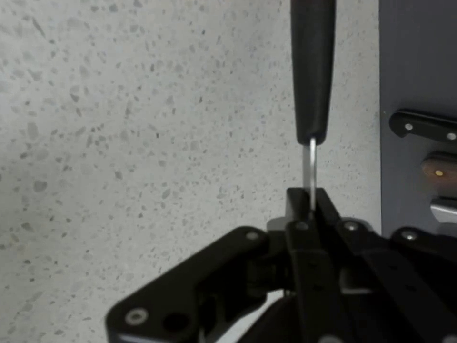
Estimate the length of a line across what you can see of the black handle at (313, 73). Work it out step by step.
Physical size ≈ 1.6 cm
Edge pixels: (293, 73), (332, 73)
Size in the image = 332 - 293 = 39 px
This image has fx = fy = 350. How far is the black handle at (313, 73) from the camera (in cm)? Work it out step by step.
Distance from the camera = focal length * physical size / size in the image = 350 * 1.6 / 39 = 14.4 cm
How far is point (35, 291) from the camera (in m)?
0.139
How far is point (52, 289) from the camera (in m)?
0.144
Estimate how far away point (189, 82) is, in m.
0.166
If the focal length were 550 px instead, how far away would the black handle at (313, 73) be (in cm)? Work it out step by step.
Distance from the camera = focal length * physical size / size in the image = 550 * 1.6 / 39 = 22.6 cm
